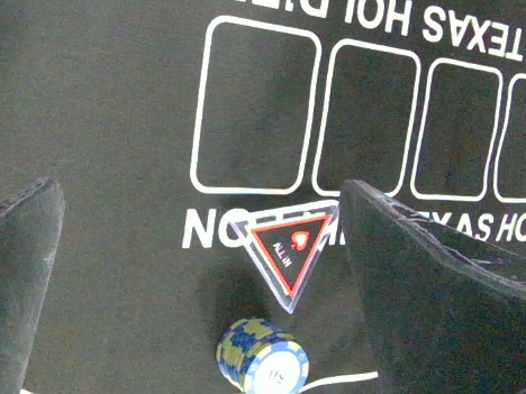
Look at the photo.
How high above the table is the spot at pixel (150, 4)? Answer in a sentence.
Its height is 0.0 cm.
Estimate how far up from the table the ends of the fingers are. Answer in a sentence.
The drop is 10.0 cm.
